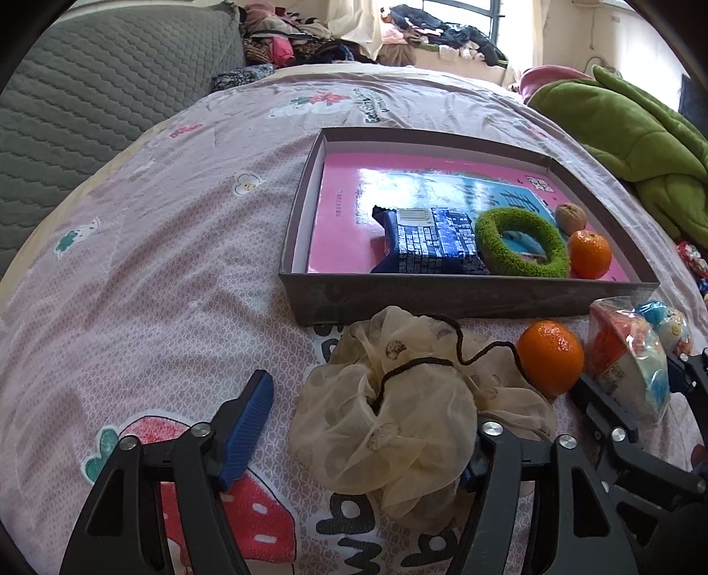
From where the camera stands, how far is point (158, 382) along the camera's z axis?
4.42 inches

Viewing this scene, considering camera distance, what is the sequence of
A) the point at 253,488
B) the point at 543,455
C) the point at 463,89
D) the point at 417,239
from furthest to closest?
the point at 463,89 > the point at 417,239 > the point at 253,488 > the point at 543,455

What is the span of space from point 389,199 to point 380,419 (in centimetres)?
18.0

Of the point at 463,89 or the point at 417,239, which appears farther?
the point at 463,89

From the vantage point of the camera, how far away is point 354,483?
0.07m

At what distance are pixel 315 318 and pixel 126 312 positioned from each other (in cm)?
13.7

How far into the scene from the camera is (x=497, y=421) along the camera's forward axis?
8.0 cm

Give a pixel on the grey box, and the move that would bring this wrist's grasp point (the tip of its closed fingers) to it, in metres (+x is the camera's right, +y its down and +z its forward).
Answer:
(465,297), offset (0.056, -0.038, -0.006)

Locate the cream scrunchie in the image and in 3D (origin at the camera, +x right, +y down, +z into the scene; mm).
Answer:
[398, 420], at (14, 33, 71)

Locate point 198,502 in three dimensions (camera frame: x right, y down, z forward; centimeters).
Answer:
(-3.7, 4.8, 4.5)

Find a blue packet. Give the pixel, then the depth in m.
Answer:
[434,243], 0.133 m

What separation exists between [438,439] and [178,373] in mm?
124

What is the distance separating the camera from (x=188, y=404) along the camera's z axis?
10.7cm

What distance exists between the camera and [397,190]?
21.7 cm

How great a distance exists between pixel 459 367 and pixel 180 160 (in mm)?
392

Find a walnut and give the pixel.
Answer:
(571,217)

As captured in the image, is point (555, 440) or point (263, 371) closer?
point (555, 440)

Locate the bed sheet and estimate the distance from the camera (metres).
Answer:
[146, 274], 0.160 metres

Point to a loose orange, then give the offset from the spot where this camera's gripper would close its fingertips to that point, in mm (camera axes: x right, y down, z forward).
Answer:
(551, 356), offset (88, -11, -36)

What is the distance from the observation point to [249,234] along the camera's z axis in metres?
0.18

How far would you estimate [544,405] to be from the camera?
3.28 inches

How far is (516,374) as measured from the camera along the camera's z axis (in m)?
0.09

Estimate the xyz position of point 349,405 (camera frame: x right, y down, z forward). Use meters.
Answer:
(0.000, 0.031, 0.078)
